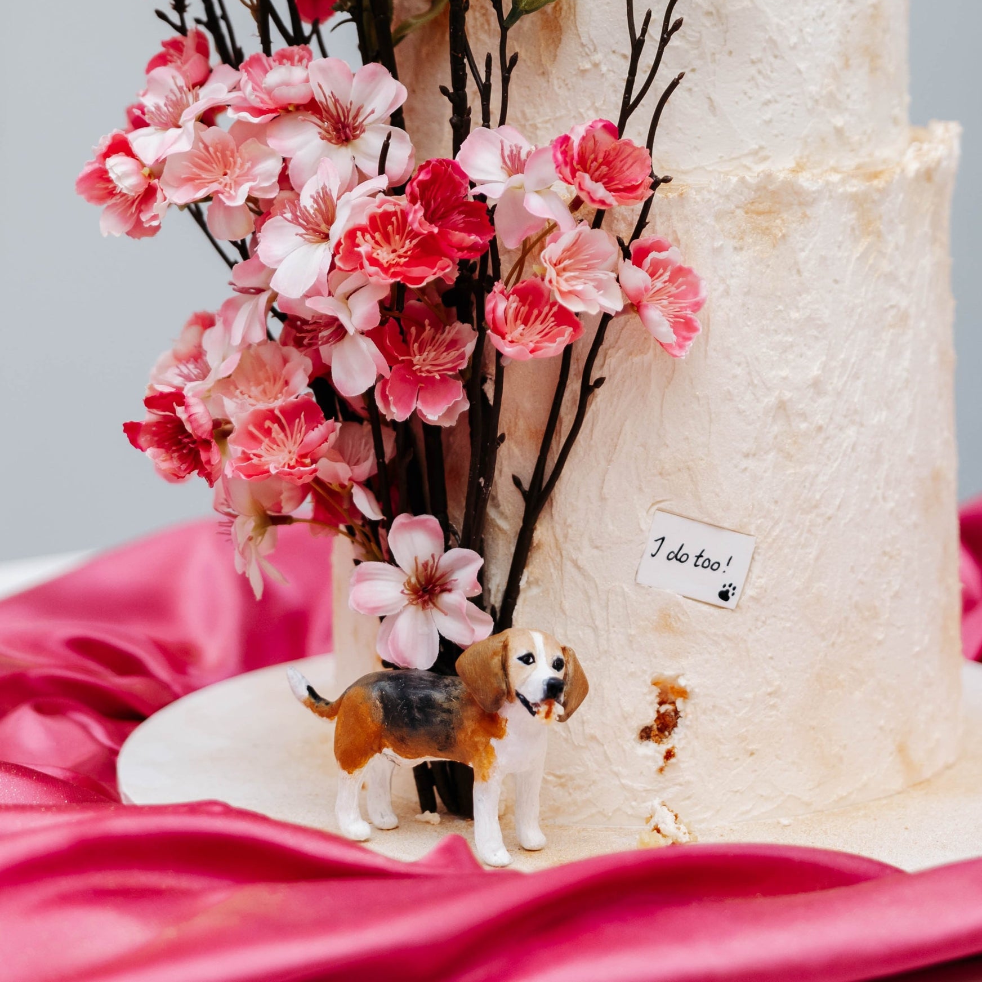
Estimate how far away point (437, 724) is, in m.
0.70
